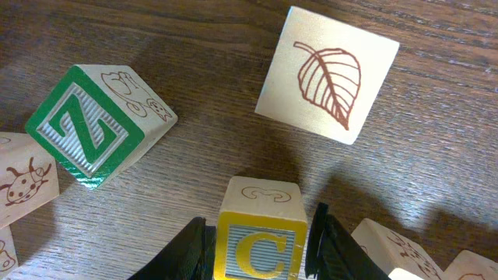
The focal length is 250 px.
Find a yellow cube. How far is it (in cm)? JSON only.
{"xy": [261, 221], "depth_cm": 7.9}
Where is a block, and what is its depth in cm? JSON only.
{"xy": [103, 117], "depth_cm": 7.8}
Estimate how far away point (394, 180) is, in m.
0.107
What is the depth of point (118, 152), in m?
0.080
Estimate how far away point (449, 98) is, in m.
0.097
